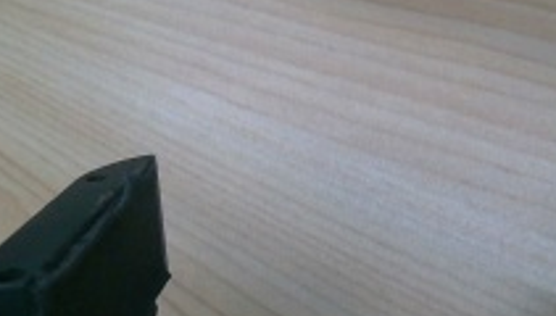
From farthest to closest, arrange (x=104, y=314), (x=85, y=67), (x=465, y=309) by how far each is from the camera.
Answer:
(x=85, y=67) → (x=465, y=309) → (x=104, y=314)

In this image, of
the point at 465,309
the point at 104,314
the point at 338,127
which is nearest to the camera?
the point at 104,314

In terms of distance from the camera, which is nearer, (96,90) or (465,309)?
(465,309)

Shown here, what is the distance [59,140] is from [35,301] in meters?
0.095

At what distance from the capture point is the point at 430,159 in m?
0.132

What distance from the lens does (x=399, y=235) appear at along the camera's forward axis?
12.4cm

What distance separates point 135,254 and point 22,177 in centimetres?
7.6

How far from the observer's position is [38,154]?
14.9 centimetres

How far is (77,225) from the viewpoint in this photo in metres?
0.073

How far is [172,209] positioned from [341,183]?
0.039m

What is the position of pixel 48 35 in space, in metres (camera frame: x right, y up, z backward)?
(-0.064, 0.035, -0.169)

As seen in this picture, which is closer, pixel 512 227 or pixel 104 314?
pixel 104 314

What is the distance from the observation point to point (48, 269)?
0.065 metres

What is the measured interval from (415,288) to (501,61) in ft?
0.214

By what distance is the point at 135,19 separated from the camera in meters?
0.168

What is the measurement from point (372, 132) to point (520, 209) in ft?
0.127

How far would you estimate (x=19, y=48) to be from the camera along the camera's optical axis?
169 millimetres

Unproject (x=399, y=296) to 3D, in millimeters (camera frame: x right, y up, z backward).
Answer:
(25, -29, -118)

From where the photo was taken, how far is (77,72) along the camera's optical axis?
0.161m

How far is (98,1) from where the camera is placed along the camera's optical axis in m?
0.174

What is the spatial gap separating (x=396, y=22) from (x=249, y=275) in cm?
7.9

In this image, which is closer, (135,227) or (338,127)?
(135,227)

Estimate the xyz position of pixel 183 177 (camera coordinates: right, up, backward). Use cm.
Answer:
(-2.2, -0.5, -14.0)
